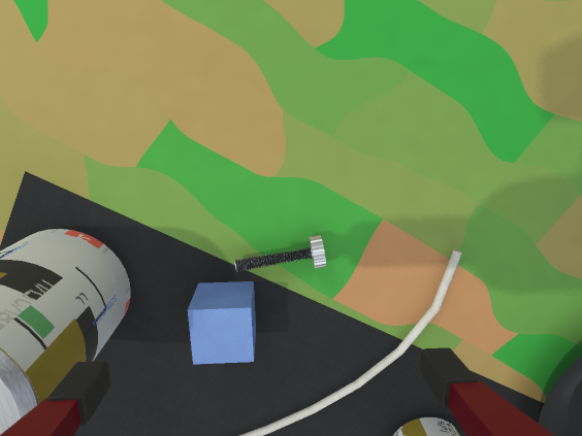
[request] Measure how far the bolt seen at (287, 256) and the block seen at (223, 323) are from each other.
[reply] 0.052 metres
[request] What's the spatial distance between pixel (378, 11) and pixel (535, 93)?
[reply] 0.100 metres
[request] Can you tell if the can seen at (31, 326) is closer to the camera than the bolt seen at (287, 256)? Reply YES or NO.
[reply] YES
